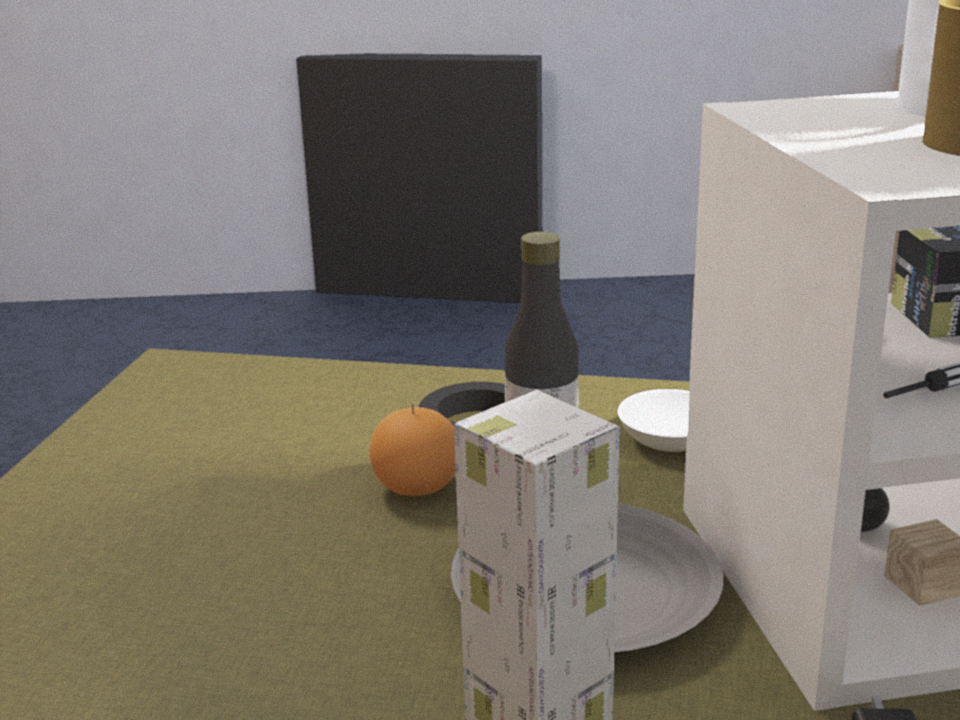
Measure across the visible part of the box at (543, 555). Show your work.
Physical span ≈ 9.3 cm
Opposite edges: (459, 555), (616, 555)
Span in pixels = 616 - 459 = 157 px
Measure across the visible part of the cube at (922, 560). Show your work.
Physical span ≈ 5.9 cm
Opposite edges: (922, 522), (922, 604)
Span in pixels = 604 - 522 = 82 px
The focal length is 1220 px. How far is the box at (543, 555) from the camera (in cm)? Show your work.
Distance from the camera = focal length · physical span / span in pixels = 1220 · 9.3 / 157 = 72.3 cm
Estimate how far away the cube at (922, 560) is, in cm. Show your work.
Distance from the camera = focal length · physical span / span in pixels = 1220 · 5.9 / 82 = 87.8 cm
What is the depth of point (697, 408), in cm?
95.5
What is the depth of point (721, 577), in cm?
88.6
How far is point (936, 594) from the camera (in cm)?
85.5
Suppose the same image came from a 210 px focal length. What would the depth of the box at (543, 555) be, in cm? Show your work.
Distance from the camera = focal length · physical span / span in pixels = 210 · 9.3 / 157 = 12.4 cm
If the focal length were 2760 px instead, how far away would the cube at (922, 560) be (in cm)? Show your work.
Distance from the camera = focal length · physical span / span in pixels = 2760 · 5.9 / 82 = 198.6 cm
